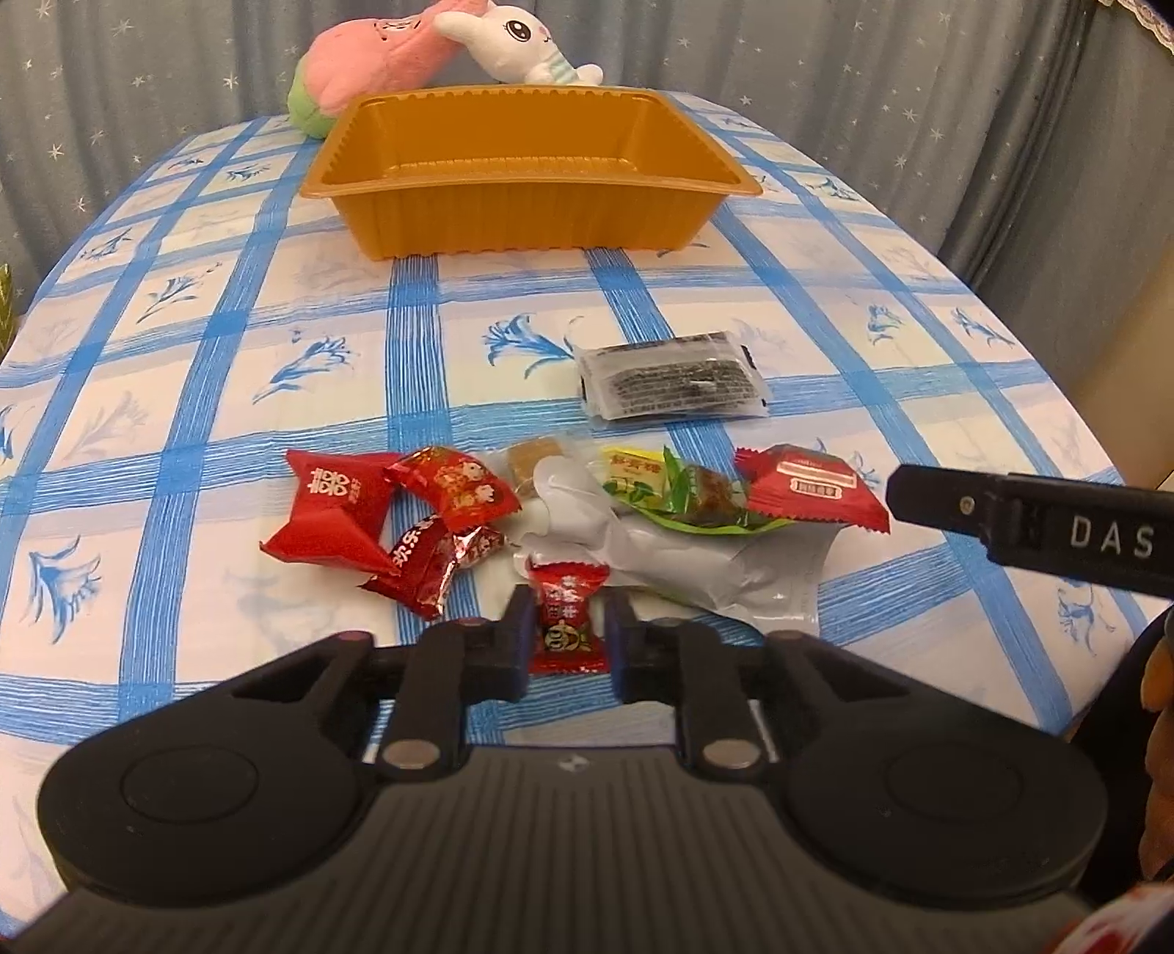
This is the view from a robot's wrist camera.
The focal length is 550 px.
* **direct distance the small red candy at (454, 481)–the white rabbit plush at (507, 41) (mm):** 475
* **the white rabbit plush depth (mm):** 412
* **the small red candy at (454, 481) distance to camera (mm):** 182
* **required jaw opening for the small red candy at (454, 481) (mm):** 23
